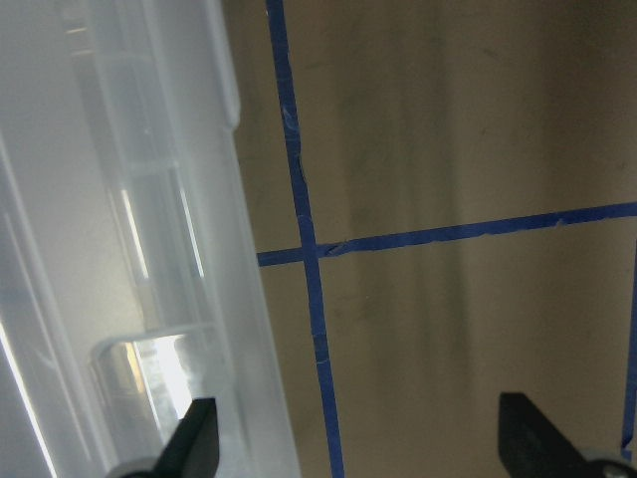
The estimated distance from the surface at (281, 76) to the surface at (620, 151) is 23.3cm.
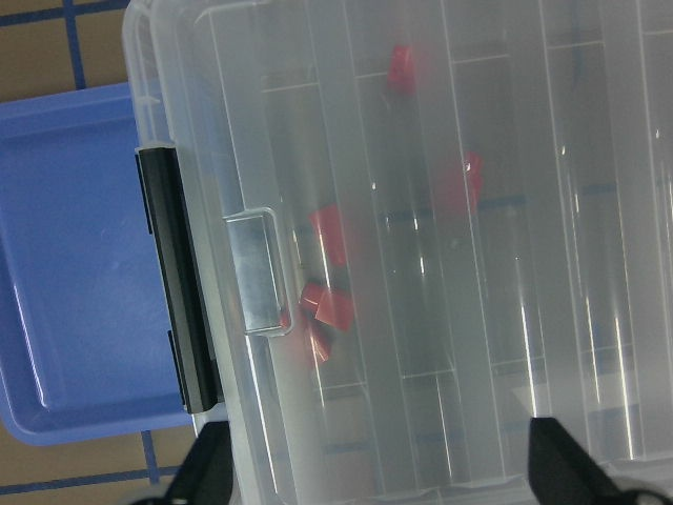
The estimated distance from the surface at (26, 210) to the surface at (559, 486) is 51.6cm.
